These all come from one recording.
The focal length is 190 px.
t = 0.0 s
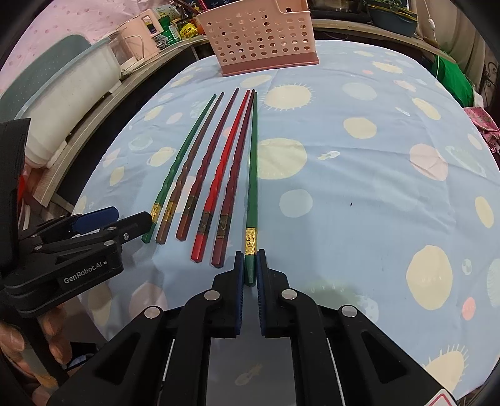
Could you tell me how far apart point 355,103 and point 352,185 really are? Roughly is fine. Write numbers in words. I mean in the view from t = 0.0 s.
one hundred twenty-four millimetres
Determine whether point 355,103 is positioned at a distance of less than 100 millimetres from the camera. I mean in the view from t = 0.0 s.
no
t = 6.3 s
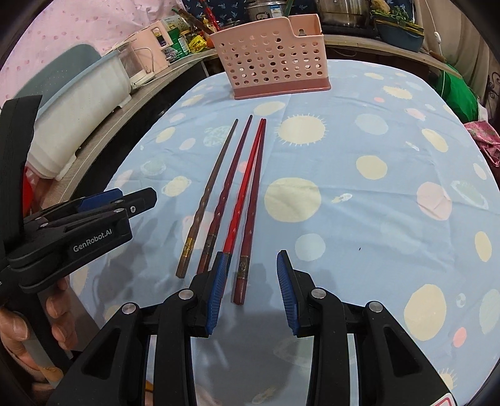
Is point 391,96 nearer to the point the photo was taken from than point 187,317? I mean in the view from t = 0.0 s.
no
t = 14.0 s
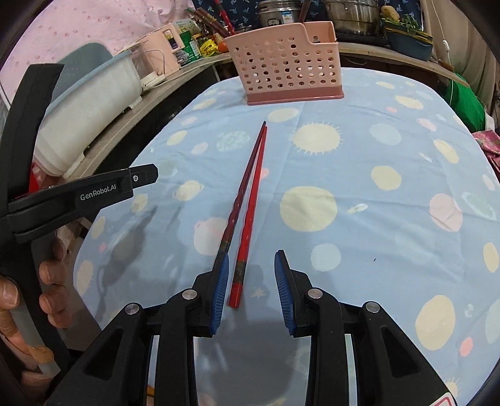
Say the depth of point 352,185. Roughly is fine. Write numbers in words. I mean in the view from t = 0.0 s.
one hundred thirty-five millimetres
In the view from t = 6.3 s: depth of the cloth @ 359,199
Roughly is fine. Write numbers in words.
one hundred fifty-seven millimetres
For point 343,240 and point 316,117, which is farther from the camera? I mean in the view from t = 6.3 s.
point 316,117
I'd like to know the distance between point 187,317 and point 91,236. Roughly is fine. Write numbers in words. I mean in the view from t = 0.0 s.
ninety-one millimetres
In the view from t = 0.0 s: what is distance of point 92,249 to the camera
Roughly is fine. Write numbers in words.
eighty-one millimetres
